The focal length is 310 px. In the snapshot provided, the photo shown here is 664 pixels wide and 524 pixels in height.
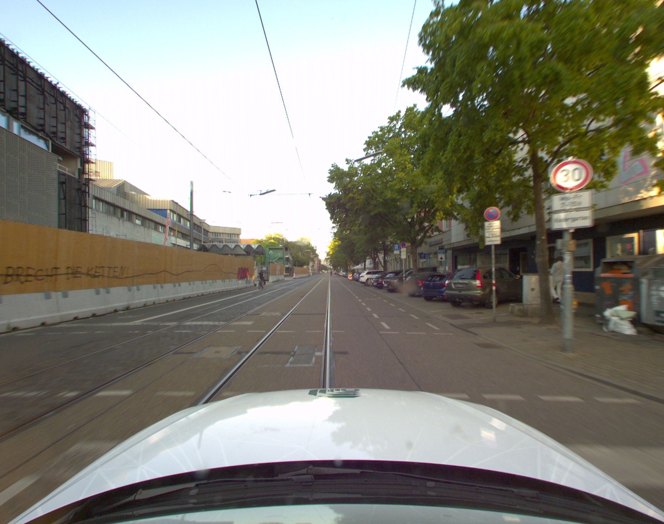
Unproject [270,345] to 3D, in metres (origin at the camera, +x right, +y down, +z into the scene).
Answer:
(-1.30, 1.73, 6.53)

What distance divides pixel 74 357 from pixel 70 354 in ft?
0.70

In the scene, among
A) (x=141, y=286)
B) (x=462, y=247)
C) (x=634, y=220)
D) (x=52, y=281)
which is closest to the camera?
(x=52, y=281)

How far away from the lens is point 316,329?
8.29m

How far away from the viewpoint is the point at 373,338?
7166 millimetres

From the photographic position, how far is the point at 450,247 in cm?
2348

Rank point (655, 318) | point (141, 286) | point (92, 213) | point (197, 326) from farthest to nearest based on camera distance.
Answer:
point (92, 213)
point (141, 286)
point (197, 326)
point (655, 318)

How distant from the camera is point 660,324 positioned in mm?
6514

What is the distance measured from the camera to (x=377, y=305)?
1473 centimetres

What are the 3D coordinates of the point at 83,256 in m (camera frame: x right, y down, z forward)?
(-8.80, -0.19, 11.00)

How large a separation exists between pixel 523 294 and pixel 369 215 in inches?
499

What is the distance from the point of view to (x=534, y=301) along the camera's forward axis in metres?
9.87

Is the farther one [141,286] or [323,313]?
[141,286]

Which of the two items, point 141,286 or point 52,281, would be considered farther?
point 141,286

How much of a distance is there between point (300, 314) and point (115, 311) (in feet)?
25.5

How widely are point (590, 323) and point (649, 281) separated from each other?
207 centimetres

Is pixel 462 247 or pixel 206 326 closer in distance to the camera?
pixel 206 326

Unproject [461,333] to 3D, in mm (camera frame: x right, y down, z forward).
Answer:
(3358, 1832, 8084)

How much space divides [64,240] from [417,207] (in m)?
18.3

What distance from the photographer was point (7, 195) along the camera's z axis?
2448 centimetres

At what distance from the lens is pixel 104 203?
3967 centimetres

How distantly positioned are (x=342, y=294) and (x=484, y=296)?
10.7 m

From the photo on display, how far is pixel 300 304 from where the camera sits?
47.6 ft
